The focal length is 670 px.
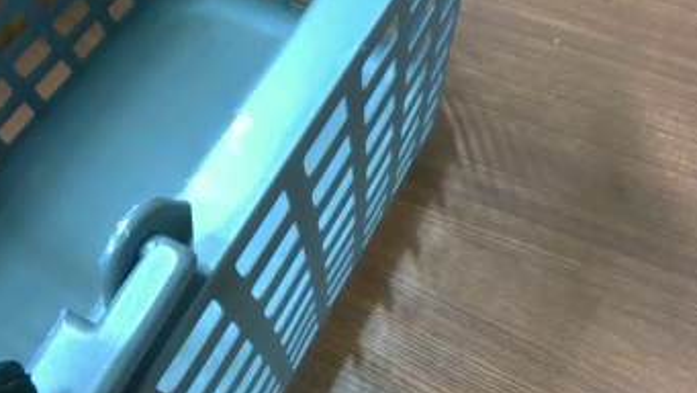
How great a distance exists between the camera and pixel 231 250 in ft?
0.41

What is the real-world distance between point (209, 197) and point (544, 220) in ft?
1.05

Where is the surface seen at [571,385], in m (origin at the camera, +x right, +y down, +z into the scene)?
(0.124, 0.105, 0.366)

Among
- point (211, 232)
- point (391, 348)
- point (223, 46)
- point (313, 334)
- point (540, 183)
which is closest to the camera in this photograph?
point (211, 232)

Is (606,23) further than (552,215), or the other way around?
(606,23)

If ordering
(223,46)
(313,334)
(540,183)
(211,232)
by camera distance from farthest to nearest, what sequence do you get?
1. (223,46)
2. (540,183)
3. (313,334)
4. (211,232)

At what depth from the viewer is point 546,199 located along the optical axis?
0.42 meters

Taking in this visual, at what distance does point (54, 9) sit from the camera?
423mm

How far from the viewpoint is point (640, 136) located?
16.93 inches

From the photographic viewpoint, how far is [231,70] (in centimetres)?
45.6

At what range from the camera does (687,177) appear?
1.356 ft

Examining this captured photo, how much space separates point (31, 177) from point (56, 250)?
0.181 feet

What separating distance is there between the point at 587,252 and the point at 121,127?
12.07 inches

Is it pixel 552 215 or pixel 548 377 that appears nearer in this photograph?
pixel 548 377

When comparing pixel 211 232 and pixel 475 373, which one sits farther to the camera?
pixel 475 373

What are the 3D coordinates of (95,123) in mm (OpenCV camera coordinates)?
(-165, -48, 441)

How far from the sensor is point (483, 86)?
1.511 feet

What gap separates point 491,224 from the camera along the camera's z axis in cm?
41.4

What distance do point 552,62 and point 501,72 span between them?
3.8cm

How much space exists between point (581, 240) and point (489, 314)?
75 millimetres

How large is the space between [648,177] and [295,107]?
0.35 m

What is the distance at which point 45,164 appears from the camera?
0.43 m

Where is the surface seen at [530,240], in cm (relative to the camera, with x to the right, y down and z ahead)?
(11.3, 2.7, 40.7)
